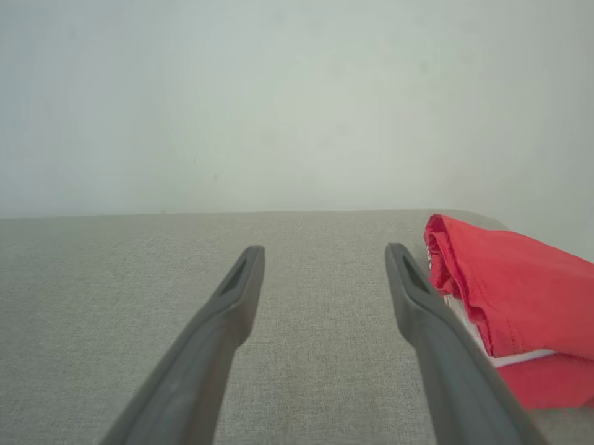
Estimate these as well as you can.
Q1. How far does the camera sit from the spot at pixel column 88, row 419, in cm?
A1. Its depth is about 20.4 centimetres.

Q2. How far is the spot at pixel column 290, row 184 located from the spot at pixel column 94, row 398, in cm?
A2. roughly 48.0 centimetres

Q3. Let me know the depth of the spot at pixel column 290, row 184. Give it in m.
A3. Roughly 0.633 metres.

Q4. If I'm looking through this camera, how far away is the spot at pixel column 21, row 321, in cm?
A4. Roughly 28.1 centimetres.

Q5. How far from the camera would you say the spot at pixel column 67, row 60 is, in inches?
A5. Roughly 21.9 inches from the viewpoint.

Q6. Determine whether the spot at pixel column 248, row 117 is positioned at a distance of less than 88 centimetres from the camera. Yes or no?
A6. yes

